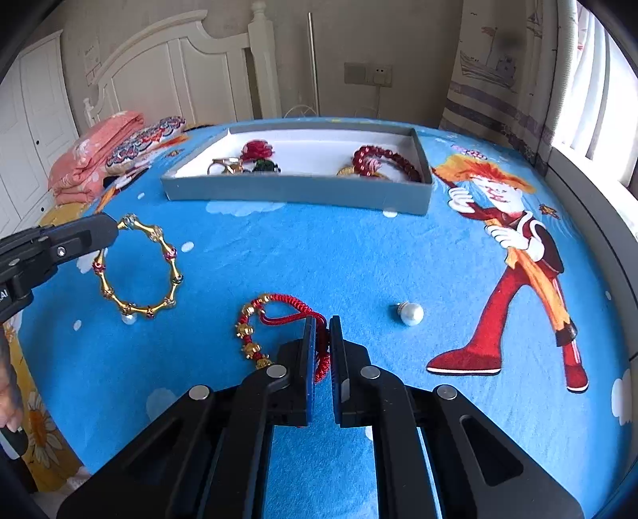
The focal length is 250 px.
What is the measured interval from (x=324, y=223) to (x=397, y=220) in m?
0.063

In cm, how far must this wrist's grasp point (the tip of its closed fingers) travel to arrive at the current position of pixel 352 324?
2.3

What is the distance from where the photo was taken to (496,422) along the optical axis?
0.298ft

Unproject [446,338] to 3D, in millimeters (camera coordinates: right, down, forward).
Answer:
(76, 45, 131)

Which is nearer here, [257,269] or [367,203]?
[257,269]

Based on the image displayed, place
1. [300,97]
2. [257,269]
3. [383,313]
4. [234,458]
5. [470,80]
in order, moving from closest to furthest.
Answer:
[234,458] → [383,313] → [257,269] → [470,80] → [300,97]

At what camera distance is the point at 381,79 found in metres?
0.698

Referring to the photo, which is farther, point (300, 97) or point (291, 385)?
point (300, 97)

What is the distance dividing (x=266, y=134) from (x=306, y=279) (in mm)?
283

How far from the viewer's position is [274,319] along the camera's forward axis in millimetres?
147

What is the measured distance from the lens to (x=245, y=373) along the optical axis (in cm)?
12.6

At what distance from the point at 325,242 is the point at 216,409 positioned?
0.149 metres

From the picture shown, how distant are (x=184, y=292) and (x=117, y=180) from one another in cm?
40.6

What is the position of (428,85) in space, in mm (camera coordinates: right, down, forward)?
(395, -652, 662)

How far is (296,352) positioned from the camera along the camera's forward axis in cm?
8.8

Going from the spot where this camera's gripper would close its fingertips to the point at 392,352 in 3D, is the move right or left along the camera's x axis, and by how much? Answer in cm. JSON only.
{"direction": "right", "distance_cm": 4.0}

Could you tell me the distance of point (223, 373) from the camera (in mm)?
126

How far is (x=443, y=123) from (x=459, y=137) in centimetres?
26.4

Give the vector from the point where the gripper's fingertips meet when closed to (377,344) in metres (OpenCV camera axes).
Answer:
(0.031, 0.010, 0.005)

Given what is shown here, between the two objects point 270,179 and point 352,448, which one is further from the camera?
point 270,179

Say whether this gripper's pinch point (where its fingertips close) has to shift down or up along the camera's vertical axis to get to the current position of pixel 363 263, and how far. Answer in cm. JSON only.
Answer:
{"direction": "up", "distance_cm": 3.7}

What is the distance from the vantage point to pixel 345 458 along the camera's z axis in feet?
0.306

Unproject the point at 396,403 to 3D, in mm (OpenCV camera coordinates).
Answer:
(22, 40, 60)

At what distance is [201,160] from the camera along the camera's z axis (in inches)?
11.82

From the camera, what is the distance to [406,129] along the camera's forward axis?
29.3 centimetres

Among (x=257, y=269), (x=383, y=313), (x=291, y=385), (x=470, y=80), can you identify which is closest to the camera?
(x=291, y=385)

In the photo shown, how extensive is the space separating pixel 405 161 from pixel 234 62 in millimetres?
941
